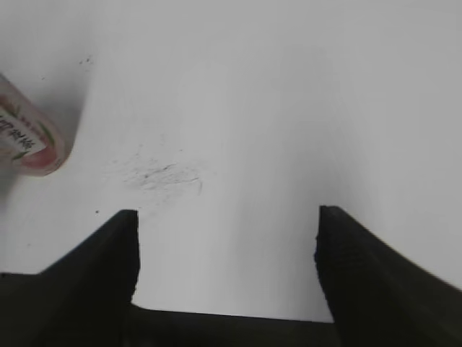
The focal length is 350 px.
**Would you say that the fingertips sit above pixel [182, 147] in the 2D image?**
No

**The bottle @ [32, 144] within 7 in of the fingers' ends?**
No

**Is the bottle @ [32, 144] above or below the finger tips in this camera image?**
Above

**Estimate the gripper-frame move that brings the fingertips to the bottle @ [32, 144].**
Left 7.3 in; down 2.2 in; forward 8.8 in

